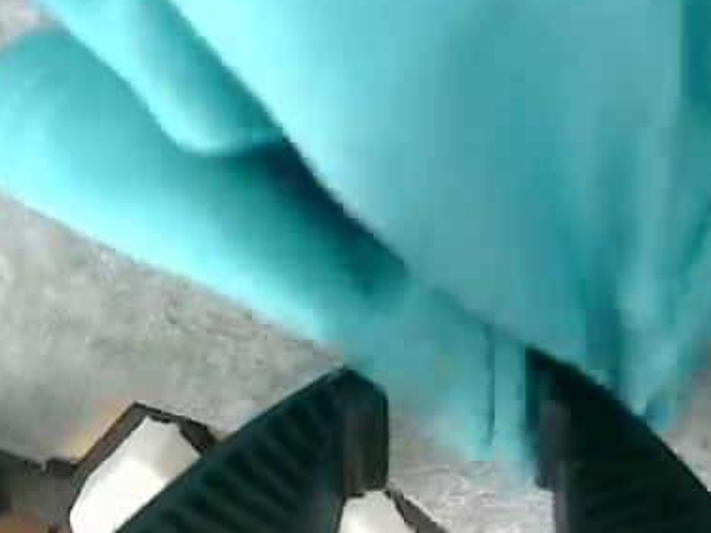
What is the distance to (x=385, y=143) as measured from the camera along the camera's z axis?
0.347 feet

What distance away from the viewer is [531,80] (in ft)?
0.344

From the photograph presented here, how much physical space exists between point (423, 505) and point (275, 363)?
0.218ft

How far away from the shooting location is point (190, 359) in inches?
8.75

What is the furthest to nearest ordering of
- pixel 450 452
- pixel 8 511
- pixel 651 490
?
pixel 8 511 → pixel 450 452 → pixel 651 490

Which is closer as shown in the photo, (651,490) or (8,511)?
(651,490)

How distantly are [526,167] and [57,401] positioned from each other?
0.610 feet

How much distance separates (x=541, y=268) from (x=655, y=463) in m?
0.029

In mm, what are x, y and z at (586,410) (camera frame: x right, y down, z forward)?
(31, 20, 114)

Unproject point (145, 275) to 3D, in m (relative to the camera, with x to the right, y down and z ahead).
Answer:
(-0.049, 0.002, 0.206)

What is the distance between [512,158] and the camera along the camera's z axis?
0.109m

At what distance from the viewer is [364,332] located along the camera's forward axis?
12.3 cm

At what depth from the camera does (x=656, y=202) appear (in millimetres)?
111

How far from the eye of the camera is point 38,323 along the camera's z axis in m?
0.230

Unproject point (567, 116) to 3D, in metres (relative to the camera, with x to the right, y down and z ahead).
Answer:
(0.027, -0.019, 0.107)

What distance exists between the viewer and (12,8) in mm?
163

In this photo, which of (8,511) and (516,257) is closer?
(516,257)

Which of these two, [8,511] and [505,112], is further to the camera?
[8,511]

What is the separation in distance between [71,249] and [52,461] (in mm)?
103

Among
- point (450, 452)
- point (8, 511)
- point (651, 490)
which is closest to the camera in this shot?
point (651, 490)

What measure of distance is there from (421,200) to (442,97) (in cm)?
1.4

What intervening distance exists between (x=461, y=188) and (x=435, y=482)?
0.471 ft

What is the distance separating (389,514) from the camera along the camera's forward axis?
0.779 ft
